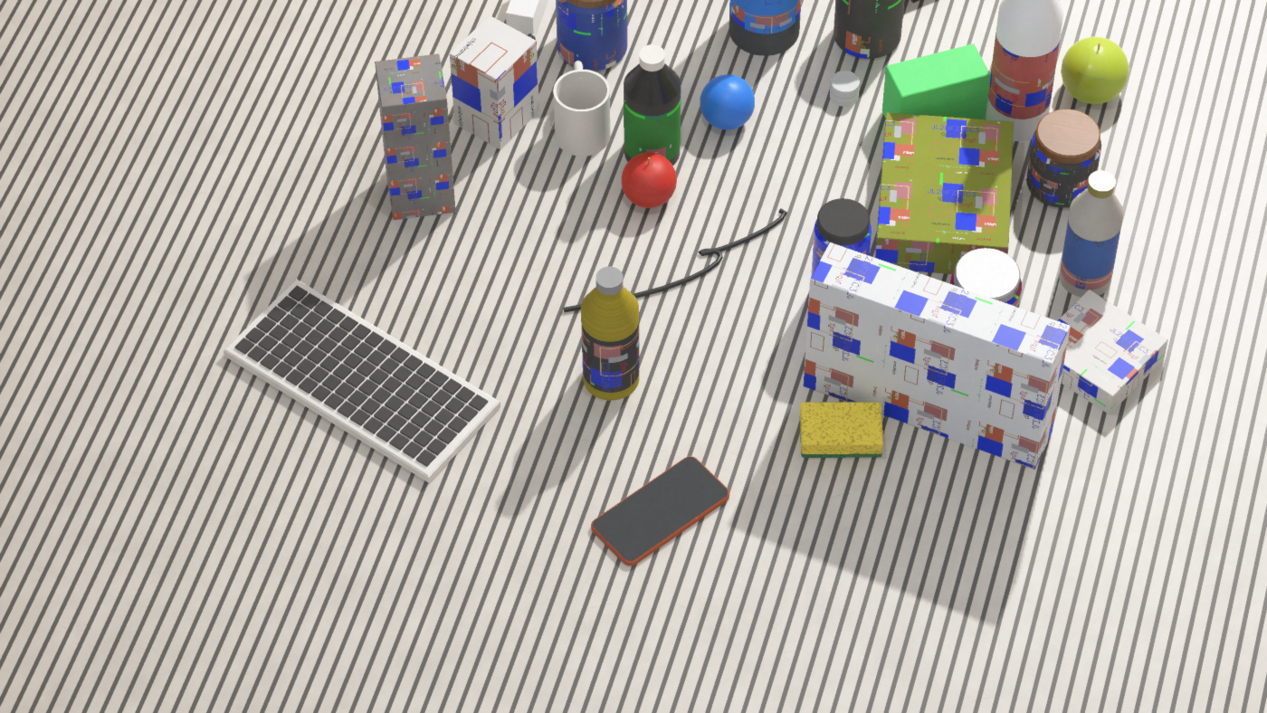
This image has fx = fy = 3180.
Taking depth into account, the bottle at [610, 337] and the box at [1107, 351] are 1.9 feet apart.
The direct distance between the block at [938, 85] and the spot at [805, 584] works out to 2.2 feet.
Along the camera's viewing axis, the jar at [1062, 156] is 12.2 feet out.
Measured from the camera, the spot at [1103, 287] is 12.1 feet away.
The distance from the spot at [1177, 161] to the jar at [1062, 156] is 0.6 feet.
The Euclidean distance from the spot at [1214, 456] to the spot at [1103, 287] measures 0.8 feet.
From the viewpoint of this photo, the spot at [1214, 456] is 11.7 feet away.
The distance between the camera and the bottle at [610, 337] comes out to 11.6 feet.
